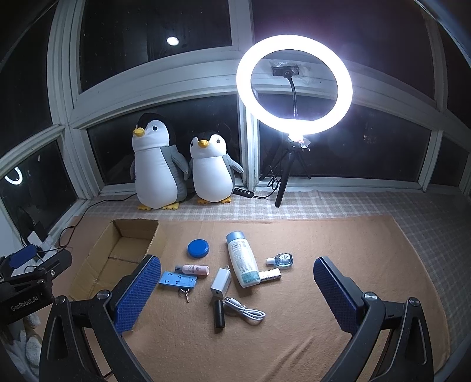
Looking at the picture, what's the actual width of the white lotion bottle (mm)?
46 millimeters.

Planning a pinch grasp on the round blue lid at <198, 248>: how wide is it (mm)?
51 millimeters.

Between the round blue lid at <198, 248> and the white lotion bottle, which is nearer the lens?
The white lotion bottle.

